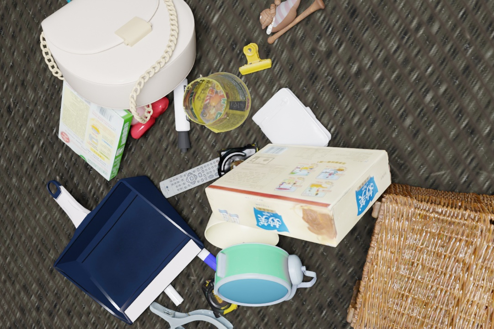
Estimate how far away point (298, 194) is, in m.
0.551
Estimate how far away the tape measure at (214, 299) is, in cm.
74.1
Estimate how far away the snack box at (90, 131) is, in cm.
72.4
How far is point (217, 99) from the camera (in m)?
0.608
